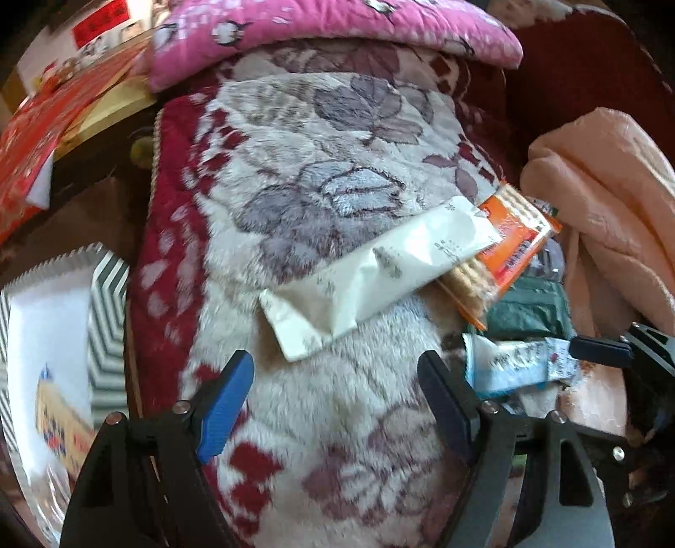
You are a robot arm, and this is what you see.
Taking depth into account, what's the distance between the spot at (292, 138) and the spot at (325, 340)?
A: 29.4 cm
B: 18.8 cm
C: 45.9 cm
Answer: B
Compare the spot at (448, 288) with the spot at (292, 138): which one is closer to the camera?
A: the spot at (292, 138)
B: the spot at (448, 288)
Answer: B
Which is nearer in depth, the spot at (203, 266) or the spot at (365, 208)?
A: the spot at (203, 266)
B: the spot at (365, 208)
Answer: A
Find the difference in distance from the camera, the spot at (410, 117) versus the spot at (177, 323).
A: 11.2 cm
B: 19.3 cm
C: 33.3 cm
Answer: A
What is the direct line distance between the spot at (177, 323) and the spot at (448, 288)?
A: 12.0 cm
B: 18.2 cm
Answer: B
